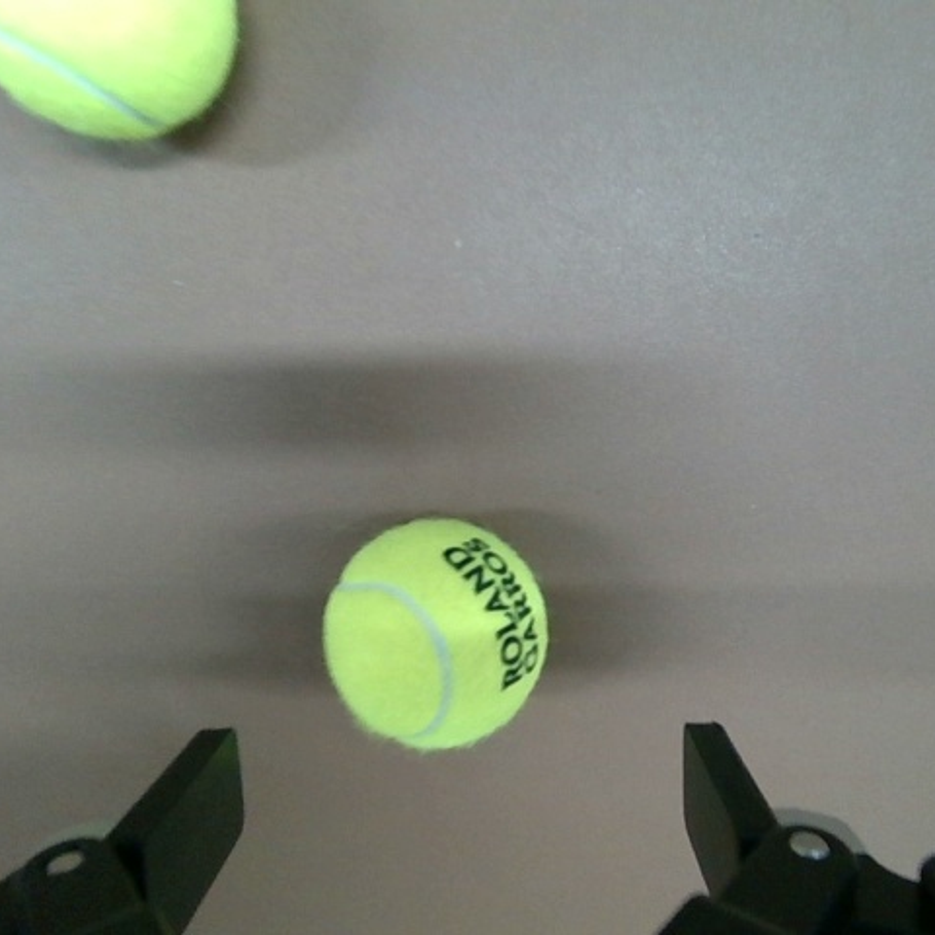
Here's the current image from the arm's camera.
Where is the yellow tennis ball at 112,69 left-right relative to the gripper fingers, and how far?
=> 0.087 m left
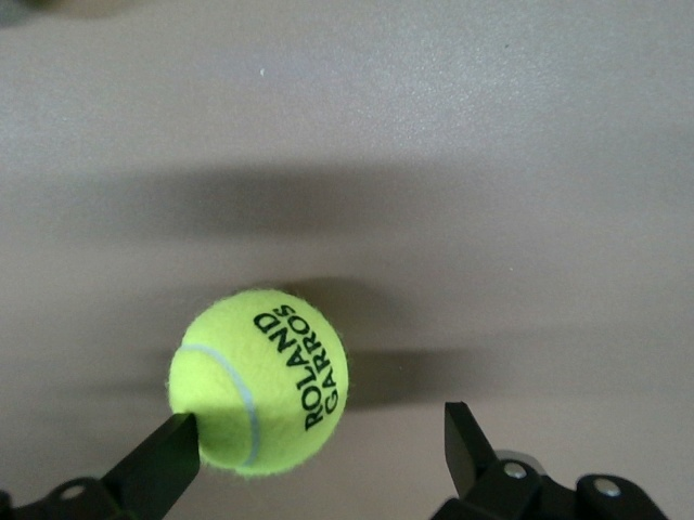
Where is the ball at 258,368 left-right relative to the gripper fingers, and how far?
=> 0.019 m left
